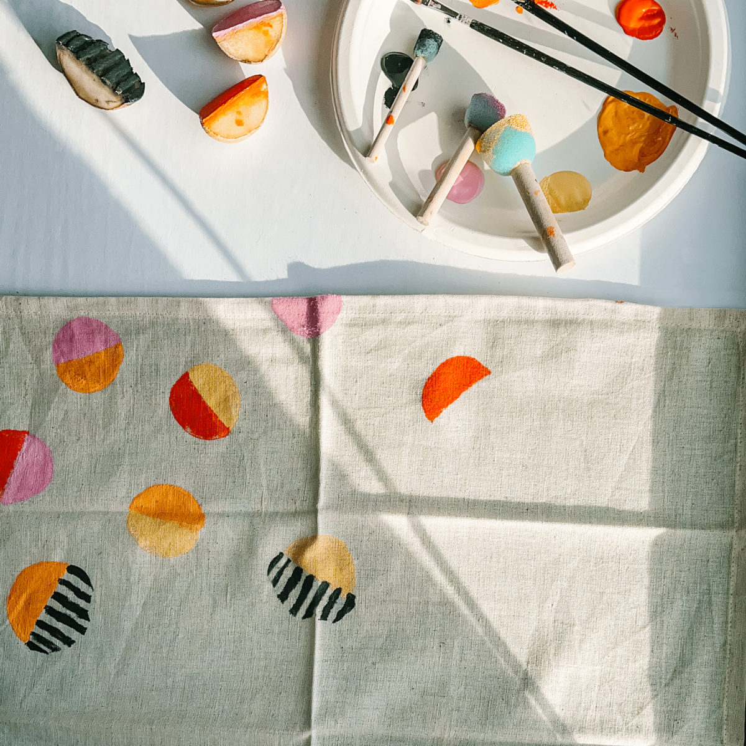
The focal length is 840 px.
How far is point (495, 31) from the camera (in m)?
0.48
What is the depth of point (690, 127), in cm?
47.1
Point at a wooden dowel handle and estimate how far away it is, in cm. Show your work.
Position in the image: (543, 217)
Edges: (518, 165), (567, 270)
Size in the image = √((567 − 518)² + (270 − 165)²) = 116 px
Actual size ≈ 6.4 cm
Depth = focal length × actual size / size in the image = 840 × 6.4 / 116 = 46.3 cm
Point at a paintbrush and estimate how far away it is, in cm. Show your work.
Position in the image: (417, 67)
Edges: (370, 161), (433, 31)
Size in the image = √((433 − 370)² + (161 − 31)²) = 144 px
Actual size ≈ 8.2 cm
Depth = focal length × actual size / size in the image = 840 × 8.2 / 144 = 47.8 cm
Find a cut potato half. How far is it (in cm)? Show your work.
Position in the image: (97, 71)
Edges: (57, 38), (135, 101)
Size in the image = √((135 − 57)² + (101 − 38)²) = 100 px
Actual size ≈ 5.8 cm
Depth = focal length × actual size / size in the image = 840 × 5.8 / 100 = 48.7 cm
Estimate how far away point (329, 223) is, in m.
0.51
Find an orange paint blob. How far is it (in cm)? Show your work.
Position in the image: (633, 133)
Edges: (603, 153), (674, 105)
Size in the image = √((674 − 603)² + (153 − 105)²) = 86 px
Actual size ≈ 4.9 cm
Depth = focal length × actual size / size in the image = 840 × 4.9 / 86 = 47.9 cm
